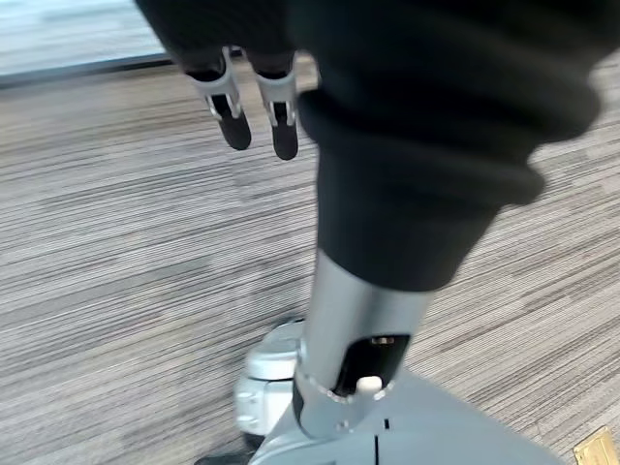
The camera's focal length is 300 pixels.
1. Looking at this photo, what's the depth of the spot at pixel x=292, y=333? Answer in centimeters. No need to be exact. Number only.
53
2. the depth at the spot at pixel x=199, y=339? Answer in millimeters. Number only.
535
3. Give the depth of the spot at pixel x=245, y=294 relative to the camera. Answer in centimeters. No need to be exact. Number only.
57
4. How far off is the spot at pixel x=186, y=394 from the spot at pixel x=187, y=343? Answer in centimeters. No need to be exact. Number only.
8
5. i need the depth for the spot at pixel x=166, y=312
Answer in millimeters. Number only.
535
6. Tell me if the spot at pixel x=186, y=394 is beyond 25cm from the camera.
yep
